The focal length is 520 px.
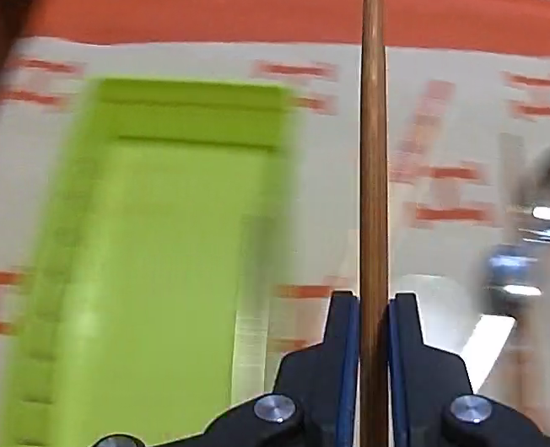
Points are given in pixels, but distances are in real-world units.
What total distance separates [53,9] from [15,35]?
194 millimetres

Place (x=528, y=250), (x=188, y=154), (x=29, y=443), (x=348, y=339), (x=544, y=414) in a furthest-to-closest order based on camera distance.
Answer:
(x=188, y=154) > (x=528, y=250) > (x=544, y=414) > (x=29, y=443) > (x=348, y=339)

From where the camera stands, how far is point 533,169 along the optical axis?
29.7 cm

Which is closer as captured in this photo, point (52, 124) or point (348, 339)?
point (348, 339)

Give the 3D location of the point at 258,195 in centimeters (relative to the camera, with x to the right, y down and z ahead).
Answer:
(-0.9, -1.5, 28.8)

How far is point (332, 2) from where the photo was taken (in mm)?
366

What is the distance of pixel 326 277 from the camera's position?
0.868 ft

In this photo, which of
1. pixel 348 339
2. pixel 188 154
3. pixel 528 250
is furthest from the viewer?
pixel 188 154

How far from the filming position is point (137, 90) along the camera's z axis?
275 mm

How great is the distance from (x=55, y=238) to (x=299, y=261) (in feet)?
0.406

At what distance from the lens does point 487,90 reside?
0.327m

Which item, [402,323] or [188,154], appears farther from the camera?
[188,154]

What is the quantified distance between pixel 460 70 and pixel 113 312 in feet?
0.894

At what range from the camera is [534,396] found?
0.755ft

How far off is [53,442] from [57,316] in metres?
0.061

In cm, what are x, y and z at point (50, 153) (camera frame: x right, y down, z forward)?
(-14.2, -3.9, 30.2)

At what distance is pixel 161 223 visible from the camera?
0.281 m

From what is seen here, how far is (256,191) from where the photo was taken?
28.9 centimetres

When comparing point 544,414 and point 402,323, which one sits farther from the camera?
point 544,414

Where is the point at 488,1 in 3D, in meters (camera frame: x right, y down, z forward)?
(0.173, -0.184, 0.376)

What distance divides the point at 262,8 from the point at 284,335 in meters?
0.239

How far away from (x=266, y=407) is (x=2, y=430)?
157 mm

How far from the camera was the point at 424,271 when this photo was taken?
266 mm
